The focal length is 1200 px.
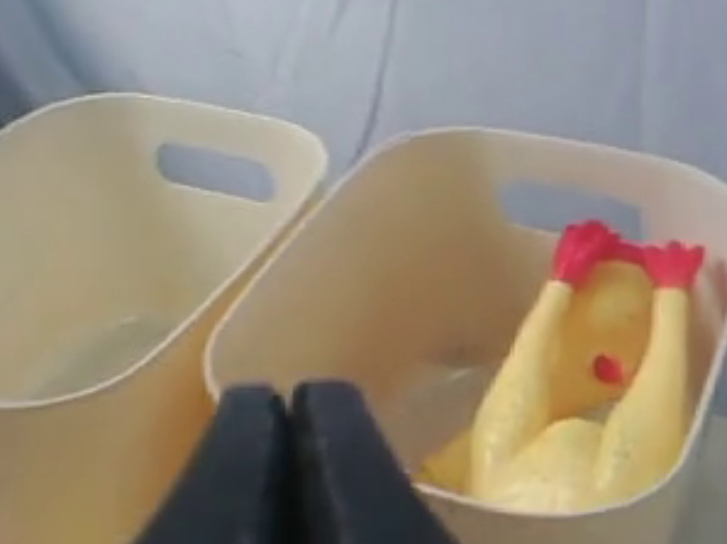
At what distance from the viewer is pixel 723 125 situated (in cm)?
67.6

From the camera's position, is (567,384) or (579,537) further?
(567,384)

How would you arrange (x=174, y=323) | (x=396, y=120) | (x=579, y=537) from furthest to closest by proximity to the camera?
(x=396, y=120)
(x=174, y=323)
(x=579, y=537)

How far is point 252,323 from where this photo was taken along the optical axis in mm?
480

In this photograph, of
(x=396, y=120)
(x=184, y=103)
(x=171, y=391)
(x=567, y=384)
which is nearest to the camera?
(x=171, y=391)

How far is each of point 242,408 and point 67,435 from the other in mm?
345

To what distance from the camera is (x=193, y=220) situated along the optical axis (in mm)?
655

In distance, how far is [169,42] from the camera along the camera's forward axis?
81.9cm

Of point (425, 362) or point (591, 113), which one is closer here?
point (425, 362)

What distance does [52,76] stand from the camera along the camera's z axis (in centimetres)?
94.0

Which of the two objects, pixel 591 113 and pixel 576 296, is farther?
pixel 591 113

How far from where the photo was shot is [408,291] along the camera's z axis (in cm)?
61.5

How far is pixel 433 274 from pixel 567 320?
9.8 cm

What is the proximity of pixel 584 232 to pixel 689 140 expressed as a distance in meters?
0.17

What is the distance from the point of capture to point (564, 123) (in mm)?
717

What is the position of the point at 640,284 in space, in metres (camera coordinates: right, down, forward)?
(0.121, 0.005, 0.542)

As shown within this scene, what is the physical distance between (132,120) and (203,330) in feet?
0.67

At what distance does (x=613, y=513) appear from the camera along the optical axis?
0.38 meters

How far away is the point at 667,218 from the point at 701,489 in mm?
130

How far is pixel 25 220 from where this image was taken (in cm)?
61.5

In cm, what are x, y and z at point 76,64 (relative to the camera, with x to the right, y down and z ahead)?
(-21.9, -15.8, 89.7)

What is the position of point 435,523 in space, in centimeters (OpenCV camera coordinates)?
(0.5, 1.8, 9.1)

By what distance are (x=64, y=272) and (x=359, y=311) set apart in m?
0.17
